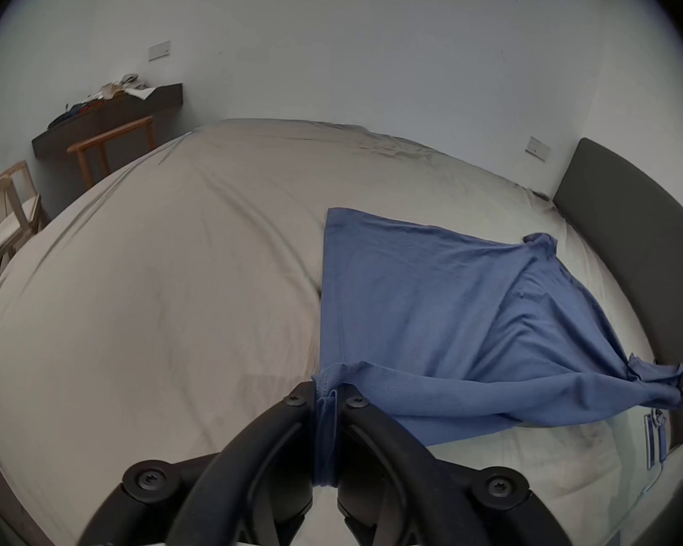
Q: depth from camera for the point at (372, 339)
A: Relative to the camera, the point at (372, 339) sits at a depth of 23.0 centimeters.
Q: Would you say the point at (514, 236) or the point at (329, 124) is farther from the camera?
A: Seen from the camera, of the point at (514, 236) and the point at (329, 124) the further one is the point at (329, 124).
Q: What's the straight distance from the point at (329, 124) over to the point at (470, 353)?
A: The direct distance between the point at (329, 124) and the point at (470, 353) works out to 116.5 centimeters.
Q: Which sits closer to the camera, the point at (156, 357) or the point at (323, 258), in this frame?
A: From the camera's viewpoint, the closer of the point at (156, 357) and the point at (323, 258) is the point at (156, 357).
